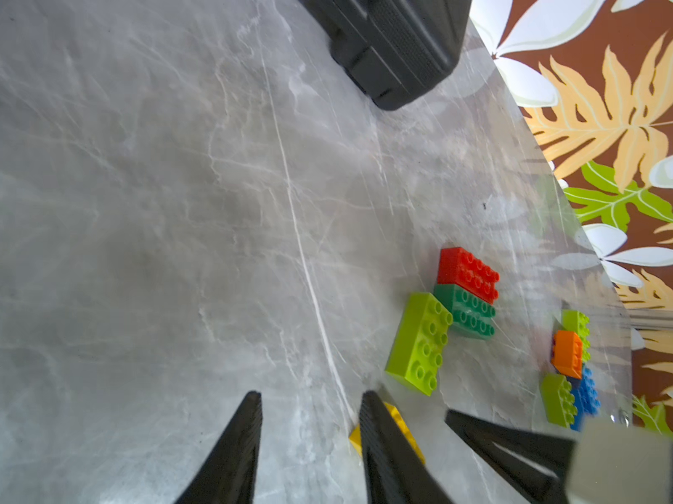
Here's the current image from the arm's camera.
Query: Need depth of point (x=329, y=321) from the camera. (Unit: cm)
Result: 18.8 cm
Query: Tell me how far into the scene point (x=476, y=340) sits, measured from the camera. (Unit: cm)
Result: 30.2 cm
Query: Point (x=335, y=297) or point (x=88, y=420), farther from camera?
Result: point (x=335, y=297)
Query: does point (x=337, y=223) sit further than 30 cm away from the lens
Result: no
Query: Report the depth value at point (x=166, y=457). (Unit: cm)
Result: 12.3 cm
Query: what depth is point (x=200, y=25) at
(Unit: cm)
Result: 15.1 cm
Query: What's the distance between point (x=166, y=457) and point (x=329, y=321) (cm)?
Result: 10.7 cm
